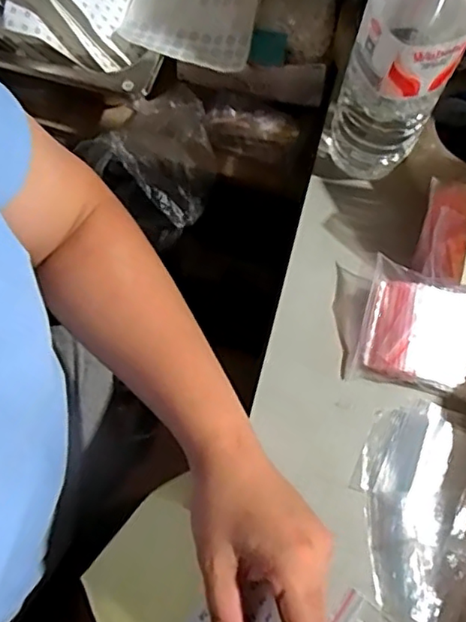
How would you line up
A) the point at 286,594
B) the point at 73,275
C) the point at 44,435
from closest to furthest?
1. the point at 286,594
2. the point at 44,435
3. the point at 73,275

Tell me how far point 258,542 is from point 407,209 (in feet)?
0.954

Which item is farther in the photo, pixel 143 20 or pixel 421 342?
pixel 143 20

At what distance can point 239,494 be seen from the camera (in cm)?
34.1

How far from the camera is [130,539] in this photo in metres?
0.417

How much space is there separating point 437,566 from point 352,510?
0.060 meters

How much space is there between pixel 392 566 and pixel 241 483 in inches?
4.86

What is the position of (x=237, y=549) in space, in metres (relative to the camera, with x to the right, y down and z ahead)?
(0.003, 0.130, 0.333)

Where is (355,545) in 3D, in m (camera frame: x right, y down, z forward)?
(0.080, 0.152, 0.396)

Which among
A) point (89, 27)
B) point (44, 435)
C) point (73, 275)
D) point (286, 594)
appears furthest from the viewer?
point (89, 27)

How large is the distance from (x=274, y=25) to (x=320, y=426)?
1.188 ft

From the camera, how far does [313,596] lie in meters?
0.311

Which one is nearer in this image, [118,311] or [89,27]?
[118,311]

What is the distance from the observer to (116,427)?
0.586 m

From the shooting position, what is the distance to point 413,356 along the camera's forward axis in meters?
0.420

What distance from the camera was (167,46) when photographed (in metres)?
0.532

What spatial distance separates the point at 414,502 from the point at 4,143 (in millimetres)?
335

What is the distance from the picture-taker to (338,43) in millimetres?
531

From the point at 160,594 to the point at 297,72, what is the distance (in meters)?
0.446

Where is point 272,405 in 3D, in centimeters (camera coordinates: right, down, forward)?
(2.8, 6.6, 42.4)

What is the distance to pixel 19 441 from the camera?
1.084ft

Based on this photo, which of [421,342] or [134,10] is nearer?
[421,342]

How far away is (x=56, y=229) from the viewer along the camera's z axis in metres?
0.413
